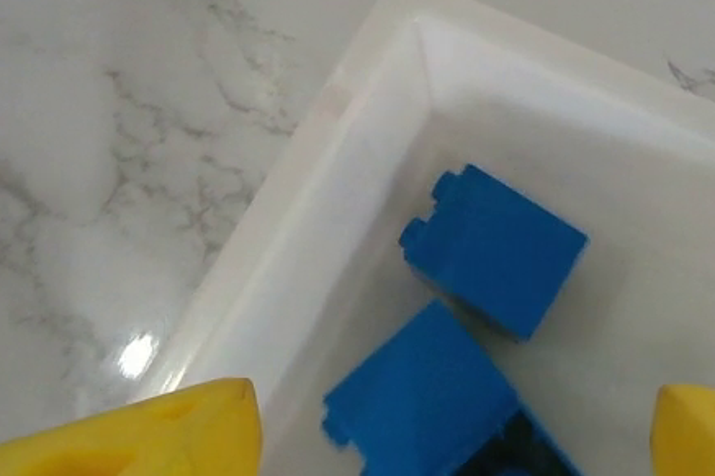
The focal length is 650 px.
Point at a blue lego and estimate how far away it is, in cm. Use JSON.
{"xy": [498, 252], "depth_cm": 16.7}
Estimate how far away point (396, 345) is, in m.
0.16
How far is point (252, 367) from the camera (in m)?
0.14
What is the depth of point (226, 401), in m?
0.08
